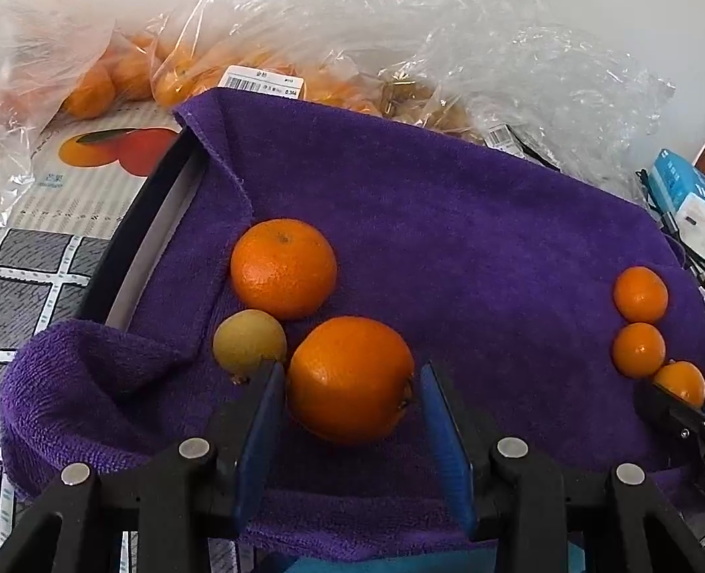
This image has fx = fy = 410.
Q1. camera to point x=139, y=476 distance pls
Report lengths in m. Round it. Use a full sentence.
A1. In this image, the depth of point x=139, y=476 is roughly 0.06 m.

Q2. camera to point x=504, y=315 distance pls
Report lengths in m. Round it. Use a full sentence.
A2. In this image, the depth of point x=504, y=315 is roughly 0.19 m.

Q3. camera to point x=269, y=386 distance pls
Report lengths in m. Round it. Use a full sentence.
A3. In this image, the depth of point x=269, y=386 is roughly 0.10 m.

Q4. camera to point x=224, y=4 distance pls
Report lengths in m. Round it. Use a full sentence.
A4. In this image, the depth of point x=224, y=4 is roughly 0.23 m.

